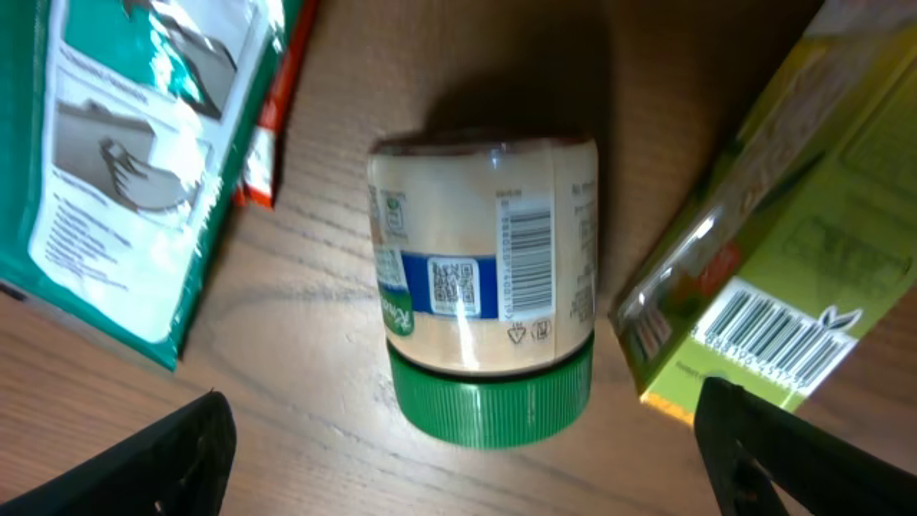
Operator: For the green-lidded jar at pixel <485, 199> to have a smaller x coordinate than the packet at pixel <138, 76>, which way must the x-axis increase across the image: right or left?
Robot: Left.
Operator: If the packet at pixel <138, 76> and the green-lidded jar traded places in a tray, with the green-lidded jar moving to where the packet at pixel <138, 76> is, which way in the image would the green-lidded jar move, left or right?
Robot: Left.
